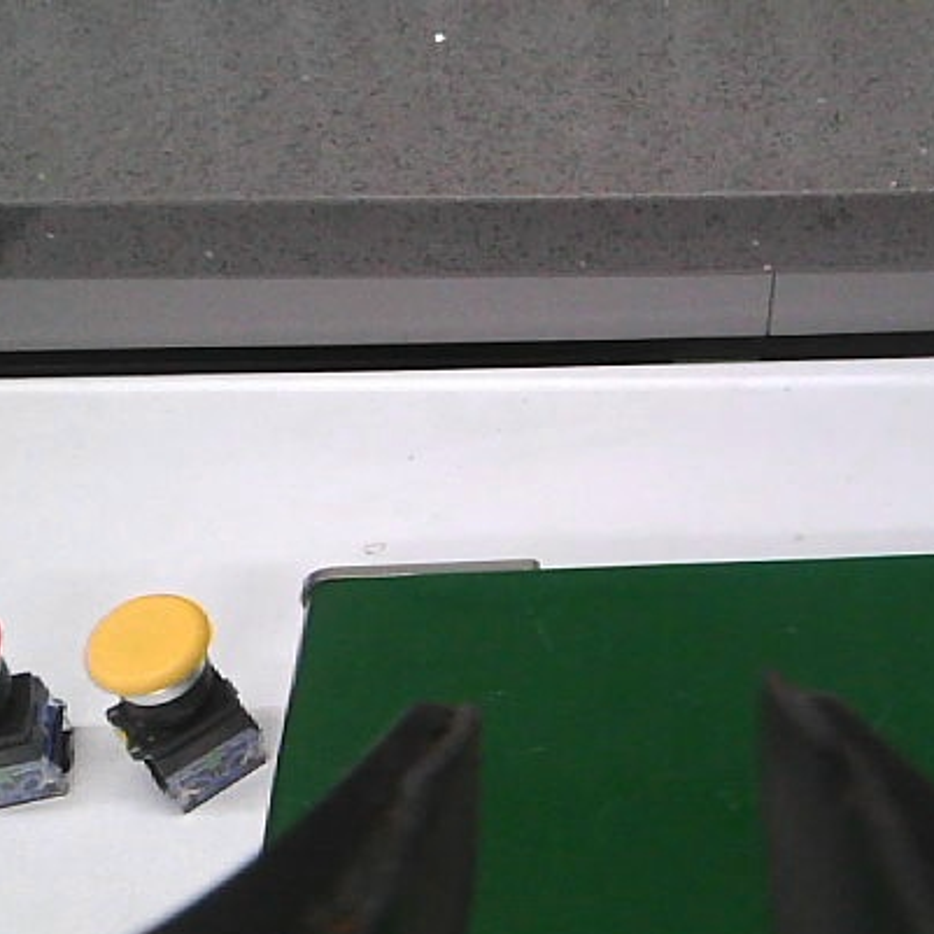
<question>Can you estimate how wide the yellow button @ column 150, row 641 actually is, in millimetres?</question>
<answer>37 mm</answer>
